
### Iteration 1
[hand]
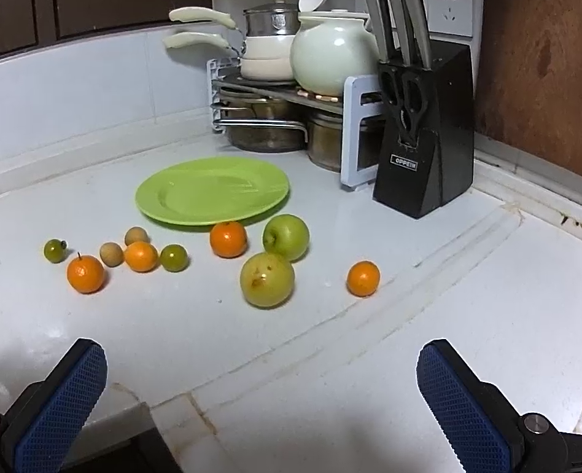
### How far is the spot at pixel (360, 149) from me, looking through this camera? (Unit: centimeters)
About 52.3 centimetres


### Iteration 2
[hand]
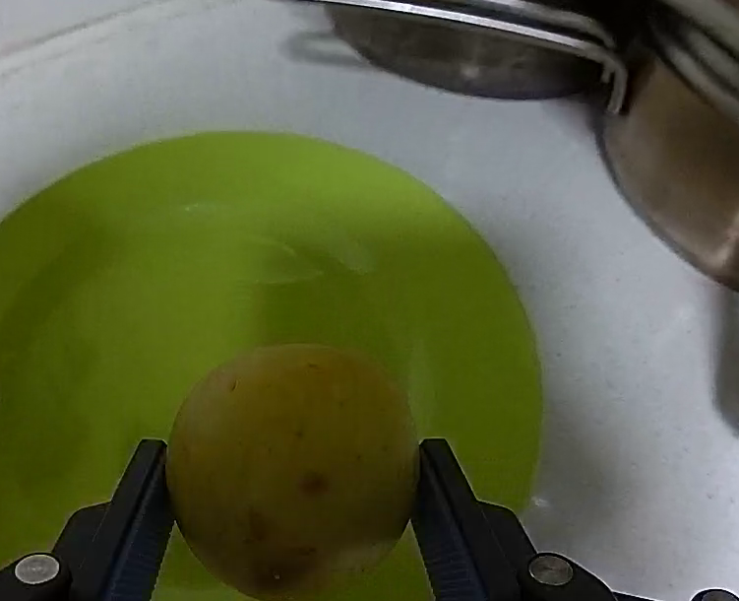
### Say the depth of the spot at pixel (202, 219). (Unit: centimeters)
About 23.4 centimetres

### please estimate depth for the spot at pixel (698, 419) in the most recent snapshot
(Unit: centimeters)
About 19.9 centimetres

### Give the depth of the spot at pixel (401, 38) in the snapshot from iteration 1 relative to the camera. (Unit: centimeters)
About 38.1 centimetres

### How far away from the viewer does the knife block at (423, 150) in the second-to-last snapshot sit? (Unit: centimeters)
About 45.3 centimetres

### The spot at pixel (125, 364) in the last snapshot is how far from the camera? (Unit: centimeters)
About 19.8 centimetres

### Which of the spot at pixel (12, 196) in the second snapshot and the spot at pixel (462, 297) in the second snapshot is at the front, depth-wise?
The spot at pixel (462, 297) in the second snapshot

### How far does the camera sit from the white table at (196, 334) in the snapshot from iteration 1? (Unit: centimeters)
About 31.4 centimetres

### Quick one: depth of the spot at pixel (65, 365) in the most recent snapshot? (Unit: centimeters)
About 19.5 centimetres

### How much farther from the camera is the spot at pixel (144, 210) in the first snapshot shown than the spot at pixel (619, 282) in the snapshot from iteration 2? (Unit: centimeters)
22.8 centimetres

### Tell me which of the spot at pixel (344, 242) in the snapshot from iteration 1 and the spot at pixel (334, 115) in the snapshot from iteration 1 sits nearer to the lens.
The spot at pixel (344, 242) in the snapshot from iteration 1

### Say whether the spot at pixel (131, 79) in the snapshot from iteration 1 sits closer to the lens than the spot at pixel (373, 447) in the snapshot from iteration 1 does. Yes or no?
No

